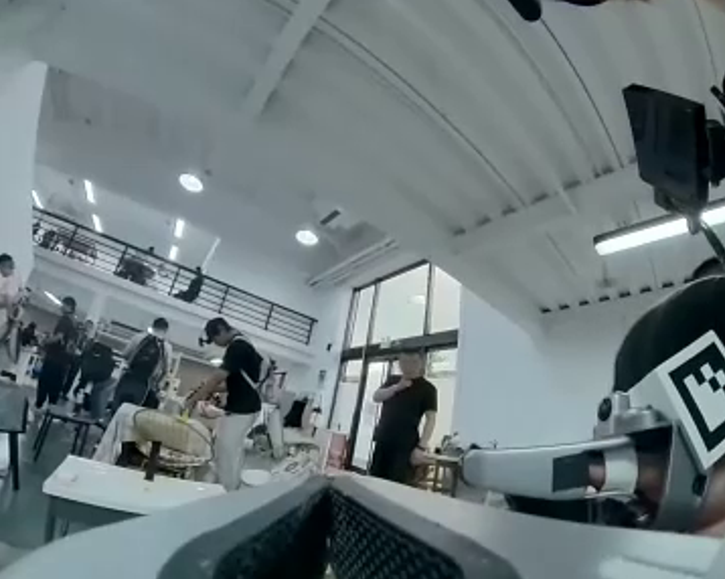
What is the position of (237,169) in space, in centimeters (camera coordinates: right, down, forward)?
(-249.9, -255.2, 588.3)

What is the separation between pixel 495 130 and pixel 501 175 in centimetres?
35.0

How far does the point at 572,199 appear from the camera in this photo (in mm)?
1851

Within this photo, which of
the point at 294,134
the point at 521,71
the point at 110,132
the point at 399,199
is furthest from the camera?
the point at 110,132

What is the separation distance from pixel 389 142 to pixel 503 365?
3.224 m

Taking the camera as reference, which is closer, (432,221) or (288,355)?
(432,221)

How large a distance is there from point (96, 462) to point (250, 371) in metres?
1.211

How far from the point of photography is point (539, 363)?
3.501 metres

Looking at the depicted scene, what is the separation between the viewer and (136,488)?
0.794 m

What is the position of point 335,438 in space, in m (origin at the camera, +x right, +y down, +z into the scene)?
(-0.507, 3.001, 5.701)

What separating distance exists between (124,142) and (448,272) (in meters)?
7.061

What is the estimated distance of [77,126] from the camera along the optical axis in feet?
15.429

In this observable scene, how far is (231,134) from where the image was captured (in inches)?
64.92

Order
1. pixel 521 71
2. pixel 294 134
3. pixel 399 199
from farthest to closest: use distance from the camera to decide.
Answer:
1. pixel 399 199
2. pixel 294 134
3. pixel 521 71

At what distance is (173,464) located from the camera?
4.245 feet

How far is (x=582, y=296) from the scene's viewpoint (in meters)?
3.082

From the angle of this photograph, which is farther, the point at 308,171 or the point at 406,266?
the point at 406,266

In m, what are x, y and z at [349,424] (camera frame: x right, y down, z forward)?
(-0.239, 2.872, 6.136)

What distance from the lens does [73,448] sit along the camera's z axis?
171.2cm

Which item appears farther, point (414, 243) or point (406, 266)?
point (406, 266)

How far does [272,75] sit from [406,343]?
199.49 inches

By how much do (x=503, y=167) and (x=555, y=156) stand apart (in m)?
0.332

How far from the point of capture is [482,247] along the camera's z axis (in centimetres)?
242.0
